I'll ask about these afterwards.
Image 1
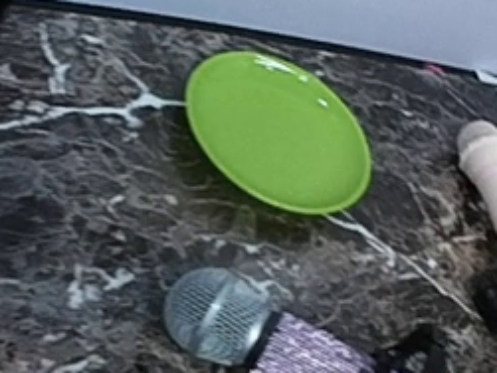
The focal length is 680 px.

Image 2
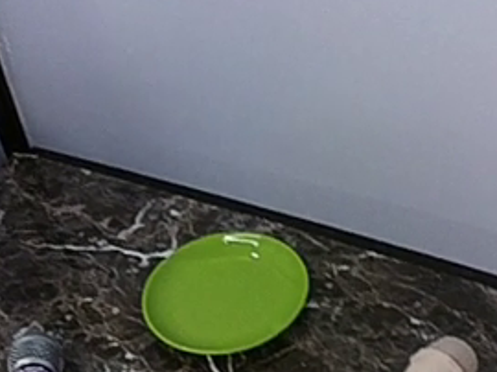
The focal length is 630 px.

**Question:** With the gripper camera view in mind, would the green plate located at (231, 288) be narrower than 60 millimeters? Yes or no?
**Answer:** no

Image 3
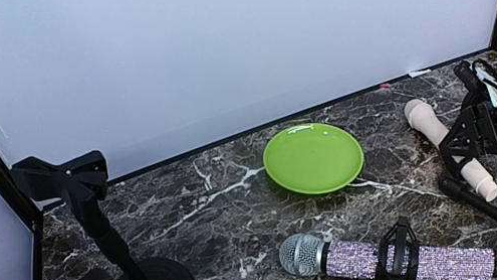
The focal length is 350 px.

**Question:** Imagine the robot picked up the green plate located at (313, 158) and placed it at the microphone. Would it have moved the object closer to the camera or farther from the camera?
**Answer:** closer

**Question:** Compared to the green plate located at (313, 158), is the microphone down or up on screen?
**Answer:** down

